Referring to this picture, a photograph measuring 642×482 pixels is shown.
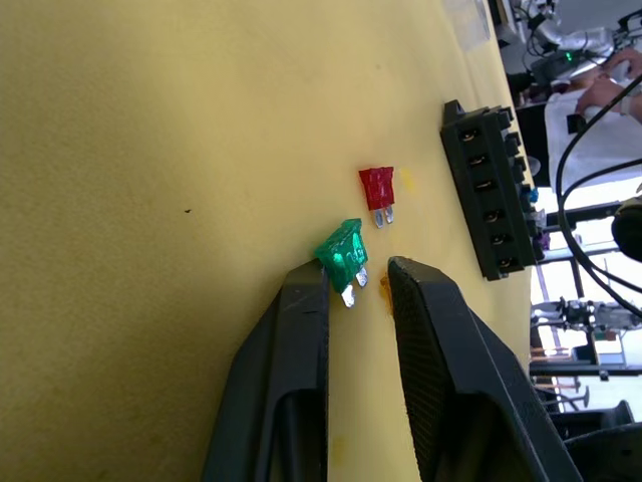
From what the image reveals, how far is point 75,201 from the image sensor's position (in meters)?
0.061

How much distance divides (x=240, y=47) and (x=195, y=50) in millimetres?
15

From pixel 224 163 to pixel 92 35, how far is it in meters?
0.031

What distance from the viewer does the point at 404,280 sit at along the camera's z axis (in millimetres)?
89

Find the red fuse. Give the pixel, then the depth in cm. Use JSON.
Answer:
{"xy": [377, 188], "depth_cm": 13.3}

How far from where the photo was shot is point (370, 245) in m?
0.128

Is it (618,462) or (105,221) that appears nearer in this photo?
(105,221)

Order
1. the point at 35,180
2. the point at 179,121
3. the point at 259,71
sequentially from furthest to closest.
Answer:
the point at 259,71 → the point at 179,121 → the point at 35,180

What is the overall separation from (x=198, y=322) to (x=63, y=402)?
0.91 inches

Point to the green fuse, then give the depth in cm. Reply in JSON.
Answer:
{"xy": [341, 255], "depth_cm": 10.0}

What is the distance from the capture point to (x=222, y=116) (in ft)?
0.284

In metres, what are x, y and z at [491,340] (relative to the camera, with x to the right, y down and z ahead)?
(0.030, 0.018, 0.069)

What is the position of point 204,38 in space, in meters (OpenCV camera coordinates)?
(-0.025, -0.045, 0.087)

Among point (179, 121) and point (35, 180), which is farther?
point (179, 121)

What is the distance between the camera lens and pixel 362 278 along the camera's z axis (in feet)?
0.369

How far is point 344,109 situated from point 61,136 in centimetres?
9.1

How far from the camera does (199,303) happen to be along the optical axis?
0.240ft

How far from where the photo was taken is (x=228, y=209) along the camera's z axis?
0.083m

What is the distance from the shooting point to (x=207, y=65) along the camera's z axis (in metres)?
0.086
